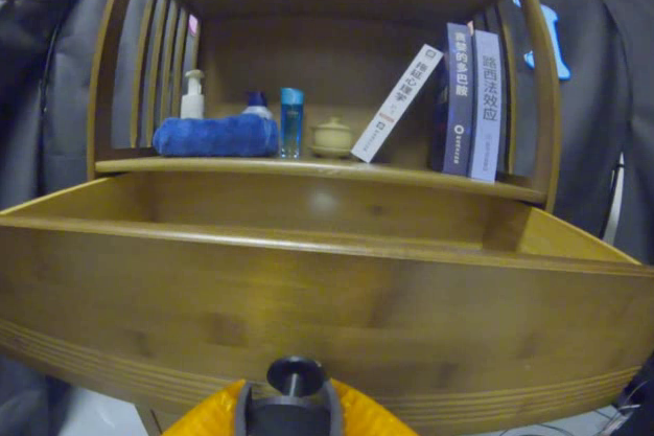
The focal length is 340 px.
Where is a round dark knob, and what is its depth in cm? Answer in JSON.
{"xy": [294, 369], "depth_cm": 15.0}
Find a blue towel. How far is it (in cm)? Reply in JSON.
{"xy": [242, 134], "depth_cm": 43.2}
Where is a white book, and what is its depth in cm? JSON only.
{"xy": [419, 71], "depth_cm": 41.6}
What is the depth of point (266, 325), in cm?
15.1
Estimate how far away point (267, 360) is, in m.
0.16
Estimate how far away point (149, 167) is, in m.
0.34
